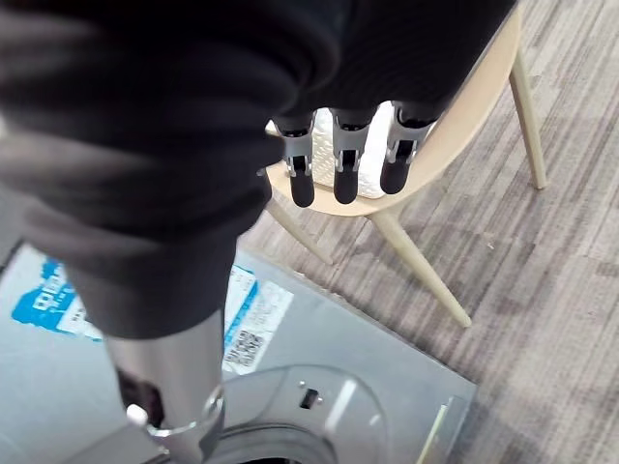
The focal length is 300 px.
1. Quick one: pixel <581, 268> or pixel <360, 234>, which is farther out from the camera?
pixel <360, 234>
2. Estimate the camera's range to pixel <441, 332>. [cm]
around 59.9 centimeters
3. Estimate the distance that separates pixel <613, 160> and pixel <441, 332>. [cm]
around 44.4 centimeters
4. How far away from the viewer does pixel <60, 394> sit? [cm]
around 16.3 centimeters
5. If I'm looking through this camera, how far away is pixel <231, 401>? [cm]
around 20.6 centimeters
